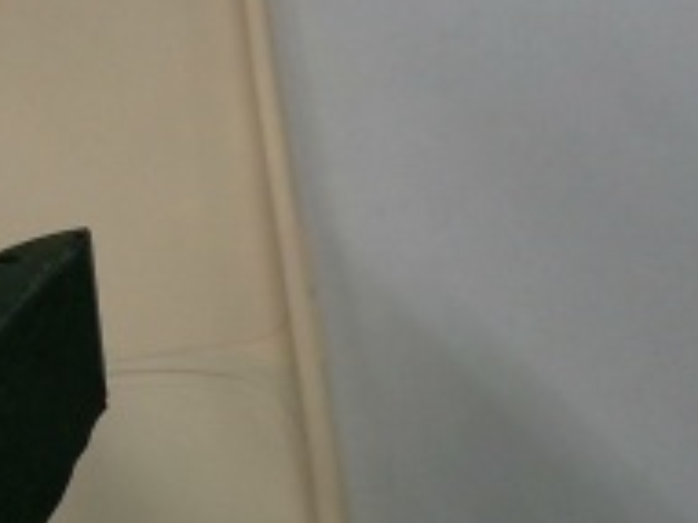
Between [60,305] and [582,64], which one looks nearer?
[60,305]

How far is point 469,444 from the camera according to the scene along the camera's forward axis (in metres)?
0.14

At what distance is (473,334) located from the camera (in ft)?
0.49

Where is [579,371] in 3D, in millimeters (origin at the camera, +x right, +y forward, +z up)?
(42, 147, -20)

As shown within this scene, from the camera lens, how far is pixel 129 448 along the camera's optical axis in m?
0.14

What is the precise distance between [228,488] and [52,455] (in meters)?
0.06

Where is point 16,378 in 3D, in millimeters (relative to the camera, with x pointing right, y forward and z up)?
(-32, 76, -11)

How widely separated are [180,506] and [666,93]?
131mm

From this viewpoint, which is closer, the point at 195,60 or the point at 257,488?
the point at 257,488

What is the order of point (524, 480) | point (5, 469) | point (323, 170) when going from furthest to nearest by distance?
point (323, 170)
point (524, 480)
point (5, 469)

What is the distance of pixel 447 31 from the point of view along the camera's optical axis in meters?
0.18

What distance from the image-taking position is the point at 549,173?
0.17 meters

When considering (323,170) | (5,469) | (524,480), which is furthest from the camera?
(323,170)

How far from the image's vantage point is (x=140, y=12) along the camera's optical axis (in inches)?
7.25

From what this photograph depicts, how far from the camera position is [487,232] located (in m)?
0.16

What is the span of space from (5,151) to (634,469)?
0.459 ft

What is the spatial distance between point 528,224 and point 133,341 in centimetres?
8.1

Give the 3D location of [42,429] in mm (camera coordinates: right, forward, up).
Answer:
(-31, 82, -17)

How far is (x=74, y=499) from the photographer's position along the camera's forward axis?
0.14 metres

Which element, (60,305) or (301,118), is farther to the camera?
(301,118)

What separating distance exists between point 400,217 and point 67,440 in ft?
0.29

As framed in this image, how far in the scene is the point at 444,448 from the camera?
0.14 meters

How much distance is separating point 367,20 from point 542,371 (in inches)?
3.54
